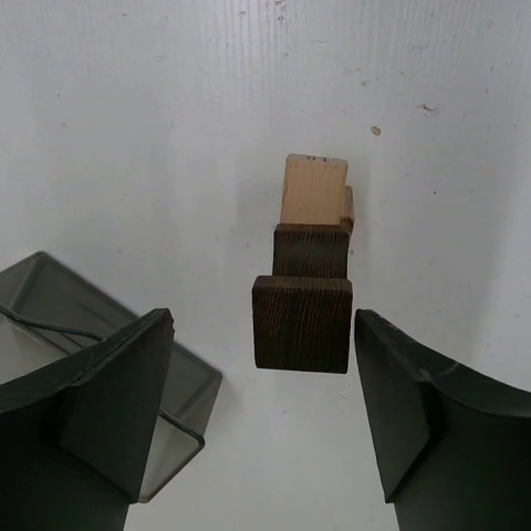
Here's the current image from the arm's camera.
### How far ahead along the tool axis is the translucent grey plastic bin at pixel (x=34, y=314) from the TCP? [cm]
Roughly 5.5 cm ahead of the tips.

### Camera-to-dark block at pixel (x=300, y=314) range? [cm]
That's 12.9 cm.

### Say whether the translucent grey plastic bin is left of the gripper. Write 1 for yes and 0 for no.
1

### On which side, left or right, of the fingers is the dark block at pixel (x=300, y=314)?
Right, judging by the image.

